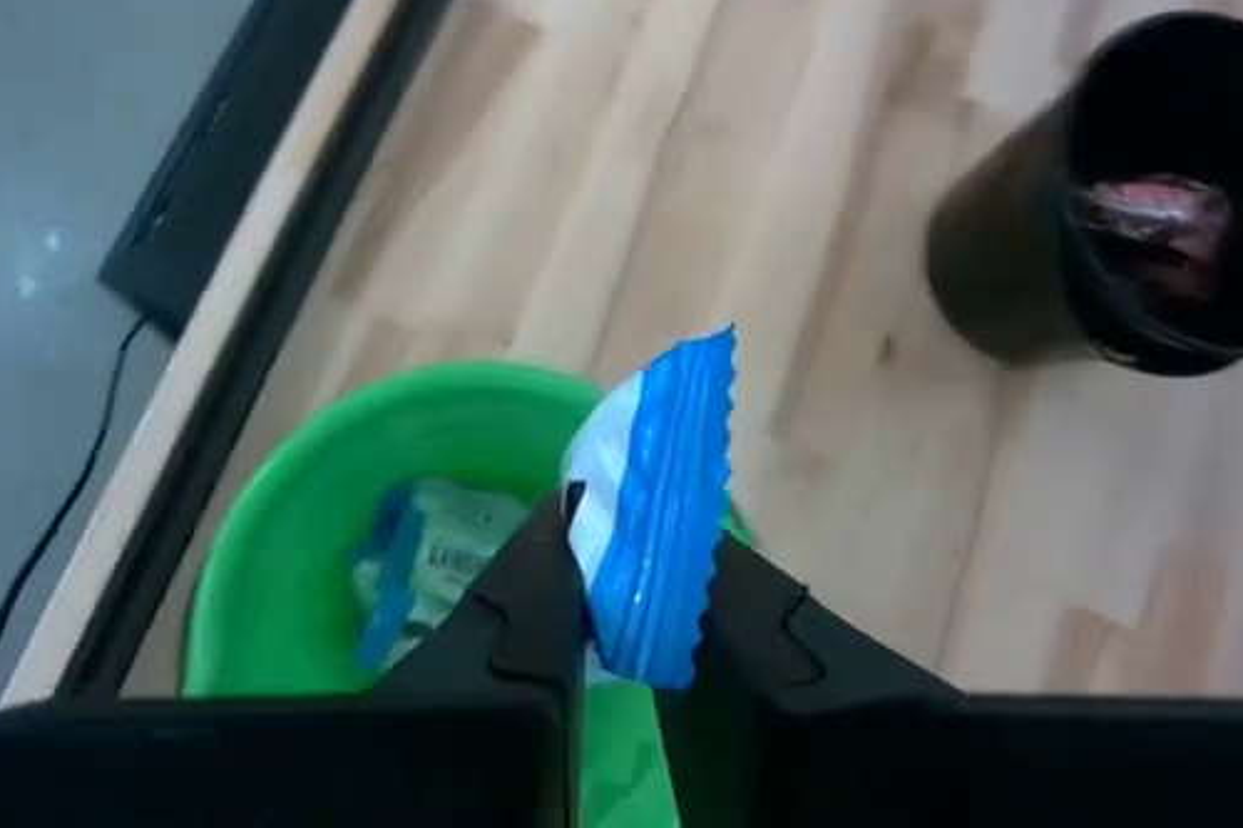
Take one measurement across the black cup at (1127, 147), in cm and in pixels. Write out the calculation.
Real size ≈ 13.7 cm
Edge pixels: (1127, 28), (1127, 364)
Size in pixels = 364 - 28 = 336 px
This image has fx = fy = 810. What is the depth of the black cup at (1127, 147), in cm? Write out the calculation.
Depth = focal length * real size / size in pixels = 810 * 13.7 / 336 = 33.0 cm
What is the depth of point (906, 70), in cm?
44.0
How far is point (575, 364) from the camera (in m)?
0.390
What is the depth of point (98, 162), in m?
1.193
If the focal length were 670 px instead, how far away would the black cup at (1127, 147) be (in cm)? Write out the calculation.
Depth = focal length * real size / size in pixels = 670 * 13.7 / 336 = 27.3 cm
